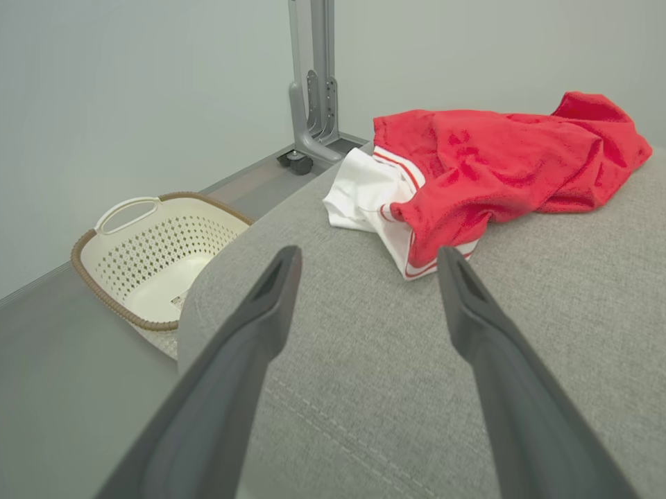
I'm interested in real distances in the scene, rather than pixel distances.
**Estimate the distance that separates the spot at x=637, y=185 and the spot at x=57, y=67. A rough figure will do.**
755 millimetres

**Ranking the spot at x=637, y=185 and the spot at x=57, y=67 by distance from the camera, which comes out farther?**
The spot at x=57, y=67

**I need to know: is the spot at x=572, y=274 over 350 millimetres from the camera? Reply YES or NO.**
NO

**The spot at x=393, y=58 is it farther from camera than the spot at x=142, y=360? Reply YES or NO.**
YES

